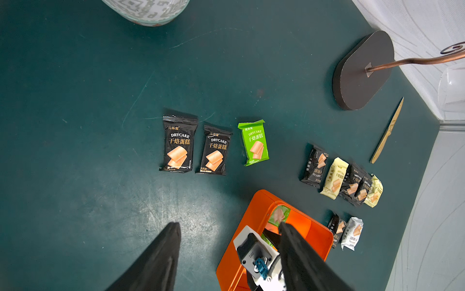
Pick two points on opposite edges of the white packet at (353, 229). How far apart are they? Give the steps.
Actual size ≈ 7.8 cm
Opposite edges: (346, 247), (358, 218)
Size in pixels = √((358 − 346)² + (247 − 218)²) = 31 px
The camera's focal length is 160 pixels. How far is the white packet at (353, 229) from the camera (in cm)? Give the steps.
Depth = focal length × actual size ÷ size in pixels = 160 × 7.8 ÷ 31 = 40.3 cm
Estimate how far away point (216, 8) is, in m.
0.261
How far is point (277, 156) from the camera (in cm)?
33.3
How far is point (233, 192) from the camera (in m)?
0.304
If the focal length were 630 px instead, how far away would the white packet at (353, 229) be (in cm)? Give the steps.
Depth = focal length × actual size ÷ size in pixels = 630 × 7.8 ÷ 31 = 158.5 cm
